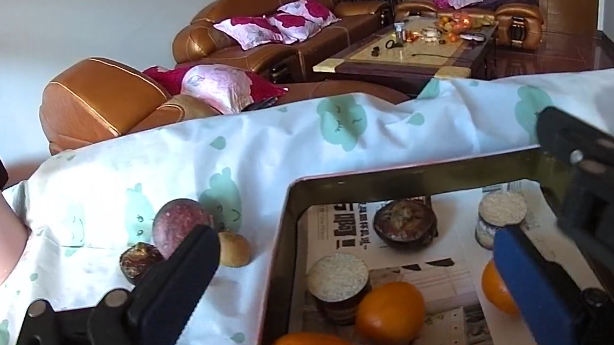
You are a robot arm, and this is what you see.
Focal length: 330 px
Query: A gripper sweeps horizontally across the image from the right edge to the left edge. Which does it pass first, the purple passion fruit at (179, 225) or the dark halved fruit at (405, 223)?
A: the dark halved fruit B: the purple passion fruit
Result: A: the dark halved fruit
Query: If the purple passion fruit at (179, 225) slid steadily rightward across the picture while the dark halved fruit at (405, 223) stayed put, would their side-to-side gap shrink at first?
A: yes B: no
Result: A: yes
